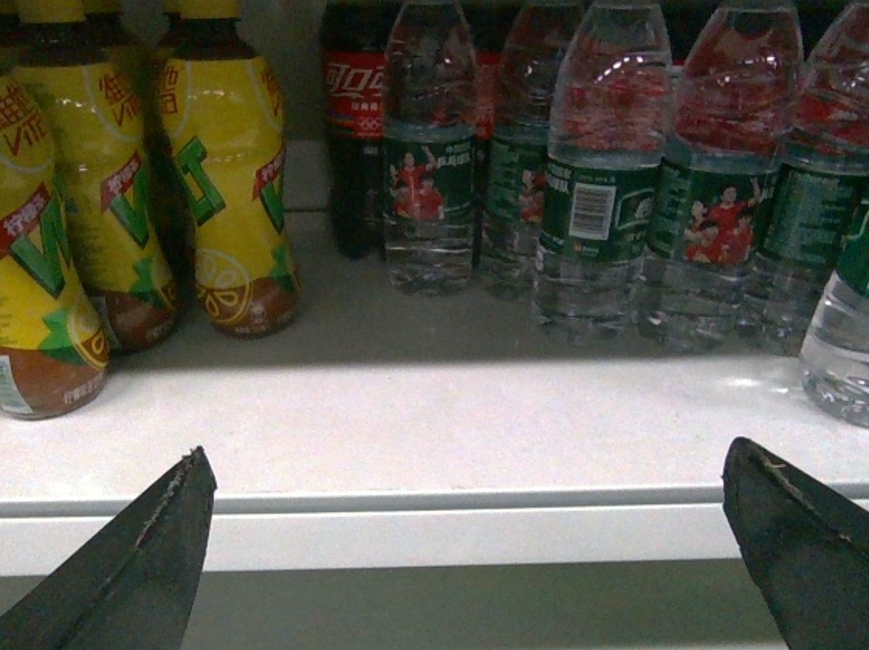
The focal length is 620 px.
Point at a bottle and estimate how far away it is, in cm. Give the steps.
Position in the image: (614, 81)
Endpoints: (551, 139), (662, 153)
Apparent size = √((662 − 551)² + (153 − 139)²) = 112 px
Actual size ≈ 6.0 cm
Depth = focal length × actual size / apparent size = 620 × 6.0 / 112 = 33.2 cm
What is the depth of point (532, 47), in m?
0.373
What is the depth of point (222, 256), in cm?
37.3
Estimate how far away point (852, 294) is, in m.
0.308
